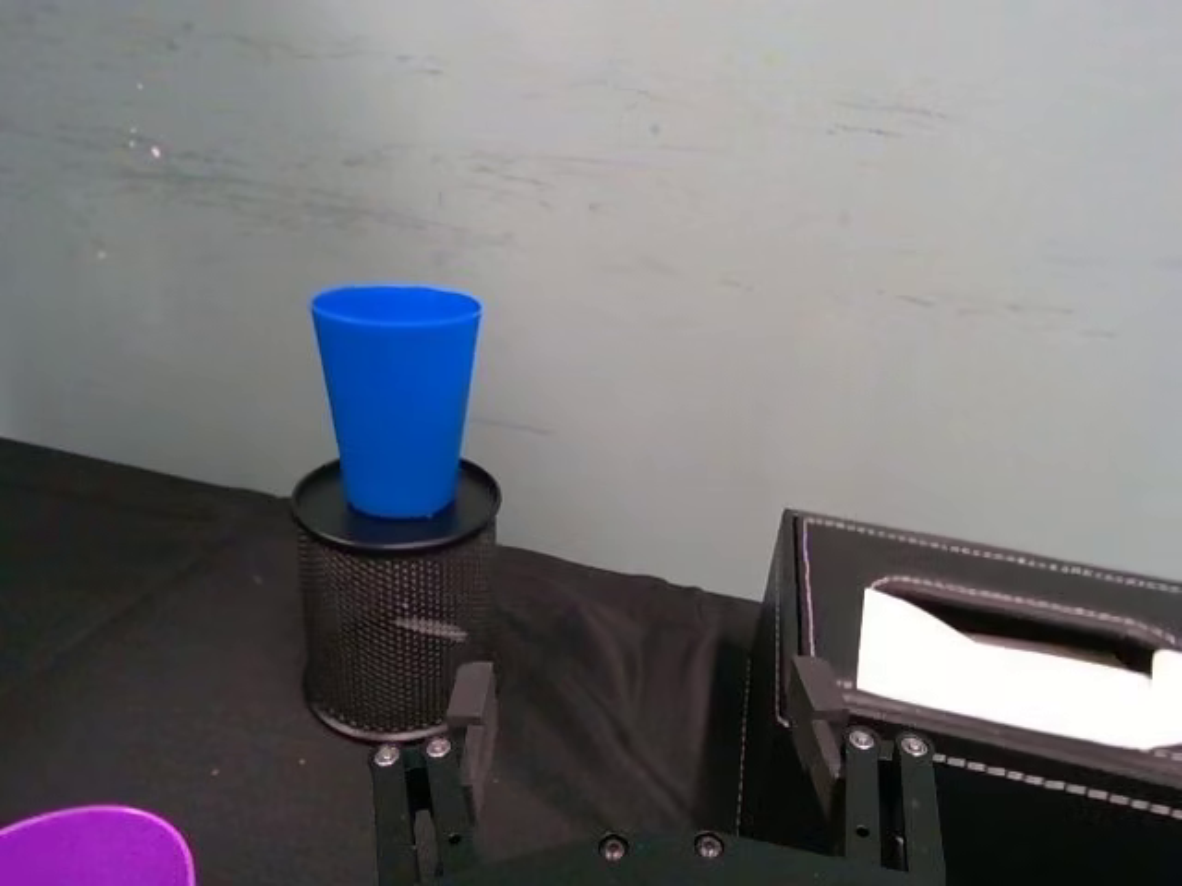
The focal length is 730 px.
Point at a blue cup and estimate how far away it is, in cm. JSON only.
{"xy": [396, 342], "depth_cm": 24.5}
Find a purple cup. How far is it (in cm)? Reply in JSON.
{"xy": [87, 844], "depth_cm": 17.8}
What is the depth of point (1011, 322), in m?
0.621
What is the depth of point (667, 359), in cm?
69.7
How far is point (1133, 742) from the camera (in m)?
0.210
